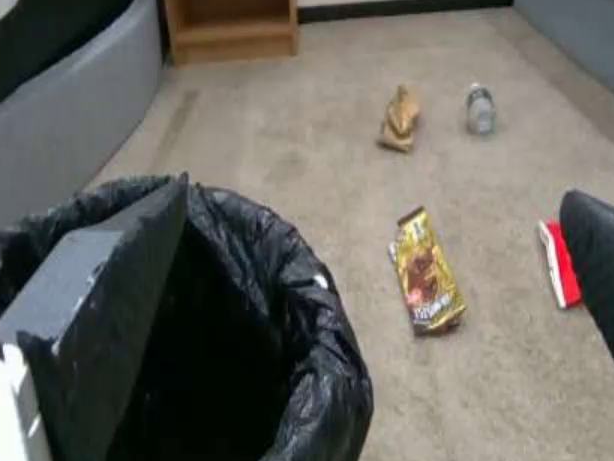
Input: What depth would a depth sensor at the camera report for the spot at pixel (428, 85)? A rough figure will do.
Output: 1.3 m
Input: What's the depth to the spot at pixel (503, 319)? A rough figure will do.
Output: 0.7 m
Input: From the camera's point of view, which is nearer: the spot at pixel (335, 434) or the spot at pixel (560, 85)?
Output: The spot at pixel (335, 434)
Input: What's the depth of the spot at pixel (591, 50) in this frame? A rough figure will do.
Output: 1.2 m
Input: Pick the nearer of the spot at pixel (301, 25) and the spot at pixel (13, 379).
Output: The spot at pixel (13, 379)
